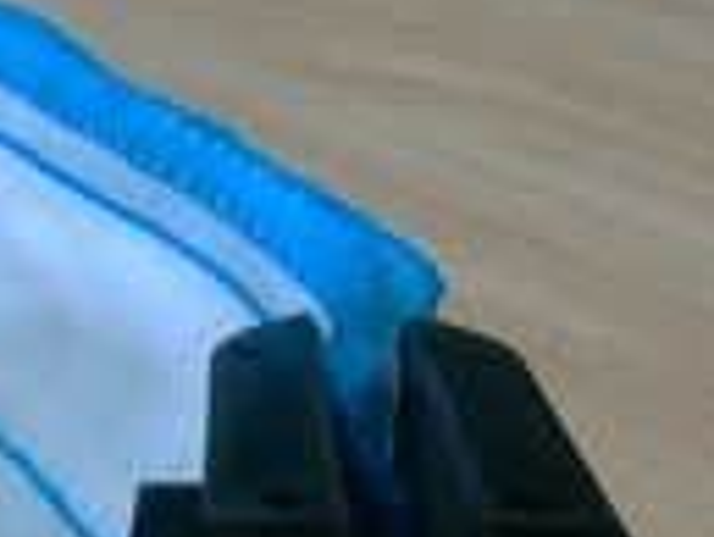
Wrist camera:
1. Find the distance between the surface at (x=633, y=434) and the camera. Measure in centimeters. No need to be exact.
Maybe 26 cm.
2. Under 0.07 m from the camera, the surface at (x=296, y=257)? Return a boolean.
false
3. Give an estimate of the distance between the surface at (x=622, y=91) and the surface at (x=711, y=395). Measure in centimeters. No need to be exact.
Just about 11 cm.
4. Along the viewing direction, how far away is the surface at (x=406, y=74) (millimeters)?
Close to 364 mm.
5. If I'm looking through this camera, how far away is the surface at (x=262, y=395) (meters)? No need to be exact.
Somewhere near 0.09 m.
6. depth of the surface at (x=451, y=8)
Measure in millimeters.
The depth is 388 mm.
